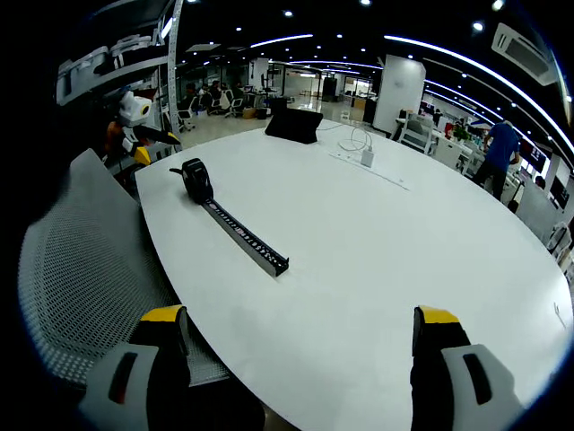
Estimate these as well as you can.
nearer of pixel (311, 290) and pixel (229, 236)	pixel (311, 290)
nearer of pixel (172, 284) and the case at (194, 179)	pixel (172, 284)
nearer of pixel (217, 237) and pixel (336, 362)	pixel (336, 362)
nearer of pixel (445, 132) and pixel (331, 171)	pixel (331, 171)
